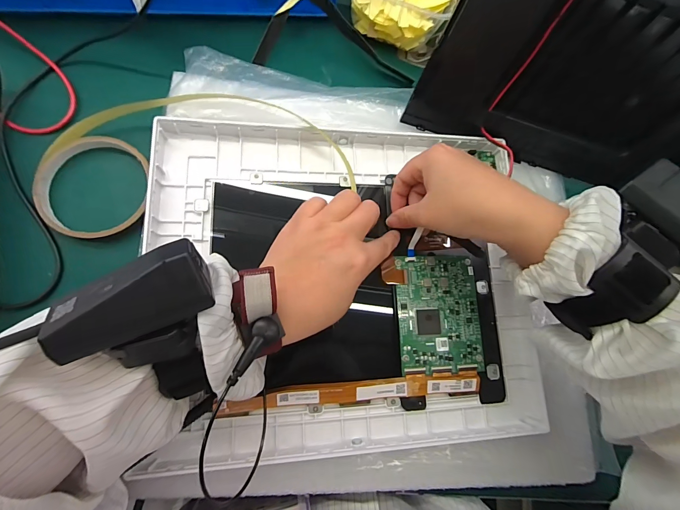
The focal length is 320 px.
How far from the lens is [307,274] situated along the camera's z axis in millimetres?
206

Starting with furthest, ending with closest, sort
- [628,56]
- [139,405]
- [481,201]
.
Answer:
[628,56] → [481,201] → [139,405]

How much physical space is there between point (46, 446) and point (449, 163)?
26.4 cm

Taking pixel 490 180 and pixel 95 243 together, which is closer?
pixel 490 180

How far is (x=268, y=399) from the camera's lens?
22.8 cm

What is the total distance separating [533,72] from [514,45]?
0.033 m

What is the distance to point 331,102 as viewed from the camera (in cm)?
28.2

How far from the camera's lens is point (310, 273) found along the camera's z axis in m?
0.206

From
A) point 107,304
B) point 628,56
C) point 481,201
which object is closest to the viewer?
point 107,304

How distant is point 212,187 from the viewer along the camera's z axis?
0.262 meters

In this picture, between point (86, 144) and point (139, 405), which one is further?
point (86, 144)

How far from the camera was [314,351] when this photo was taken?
50.9 cm

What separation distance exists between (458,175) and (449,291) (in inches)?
4.10

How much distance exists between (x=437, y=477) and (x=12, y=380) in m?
0.268

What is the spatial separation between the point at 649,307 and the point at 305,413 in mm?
220

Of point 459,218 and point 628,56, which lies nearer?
point 459,218

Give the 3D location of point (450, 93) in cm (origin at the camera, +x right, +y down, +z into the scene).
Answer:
(9.2, -13.4, 26.6)

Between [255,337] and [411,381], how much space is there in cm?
13.4

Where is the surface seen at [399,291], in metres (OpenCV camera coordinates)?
(0.049, 0.030, 0.262)

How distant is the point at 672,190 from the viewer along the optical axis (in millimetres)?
179

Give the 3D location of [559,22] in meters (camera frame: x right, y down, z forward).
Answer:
(0.150, -0.159, 0.219)

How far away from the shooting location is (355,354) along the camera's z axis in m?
0.518

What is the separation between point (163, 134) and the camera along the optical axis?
0.261 m
